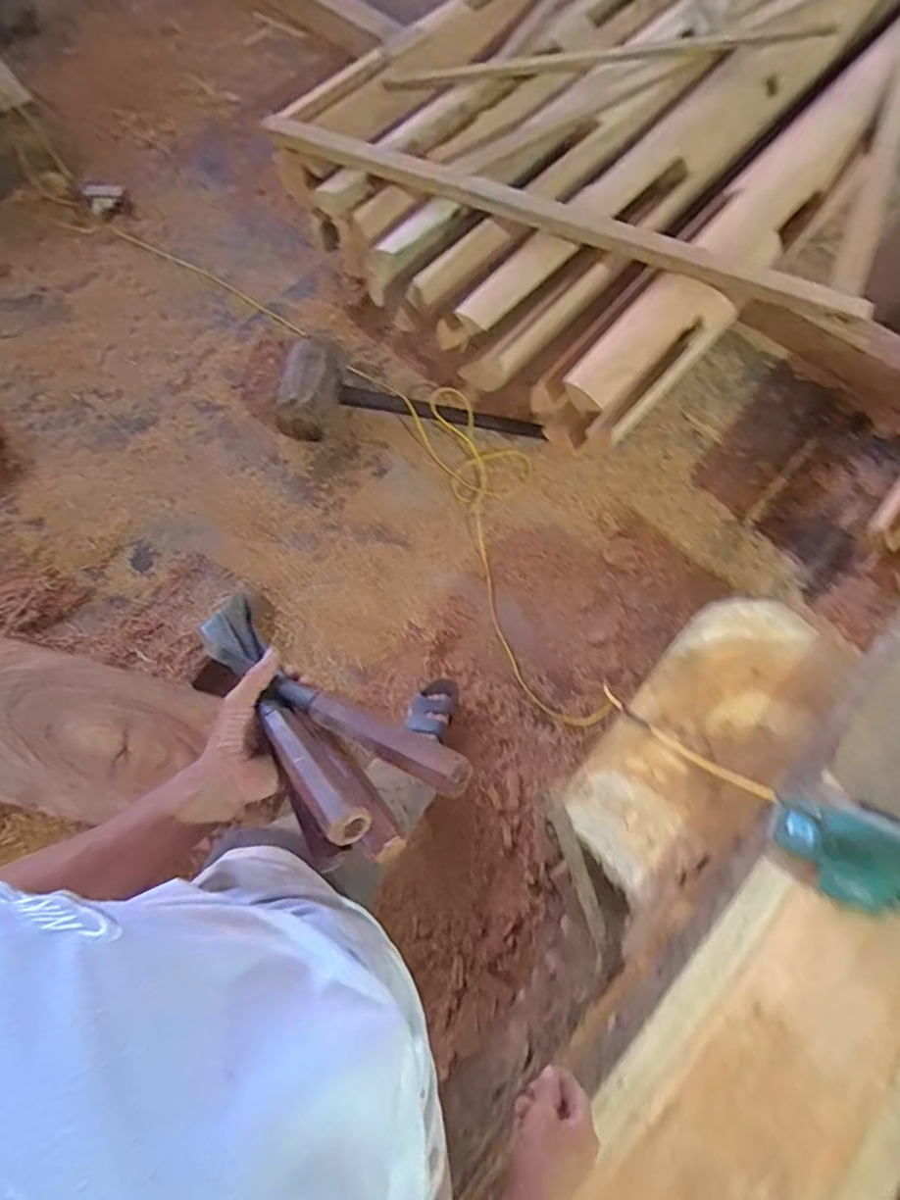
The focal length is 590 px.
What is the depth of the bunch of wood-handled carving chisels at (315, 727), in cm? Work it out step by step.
Endpoints: (200, 624), (404, 840)
Actual size: about 28.8 cm
Apparent size = sqrt((404 - 200)^2 + (840 - 624)^2) = 297 px
Depth = focal length * actual size / apparent size = 590 * 28.8 / 297 = 57.2 cm
